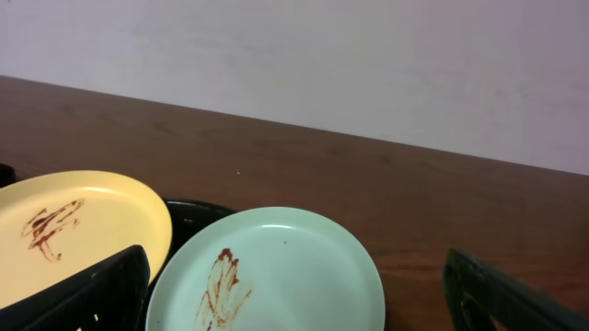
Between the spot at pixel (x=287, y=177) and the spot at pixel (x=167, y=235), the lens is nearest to the spot at pixel (x=167, y=235).
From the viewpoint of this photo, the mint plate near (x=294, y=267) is 267 millimetres away.
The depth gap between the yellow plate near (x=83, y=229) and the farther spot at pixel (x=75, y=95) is 346 millimetres.
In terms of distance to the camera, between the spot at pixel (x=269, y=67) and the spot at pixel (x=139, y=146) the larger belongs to the spot at pixel (x=269, y=67).
